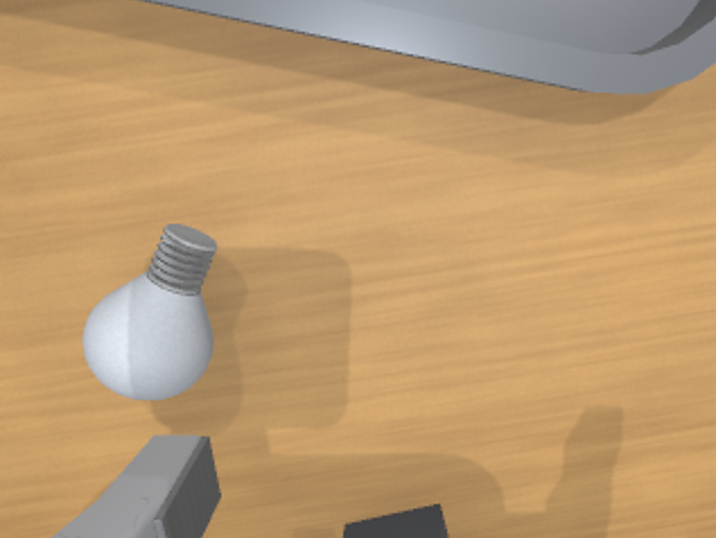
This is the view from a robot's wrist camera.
Tell me the distance from the camera to the bulb at column 156, row 322. Tell me briefly.

Roughly 0.168m.

Tell me how far into the scene pixel column 163, row 148 sits, measured from the camera. Tell me briefly.

Approximately 0.183m.

How far from pixel column 7, row 455 is the bulb at column 156, row 322? Tell me briefly.

Looks like 0.071m.

Compute the depth of pixel column 482, row 224 in camera coordinates. Tell me briefly.

I'd estimate 0.181m.

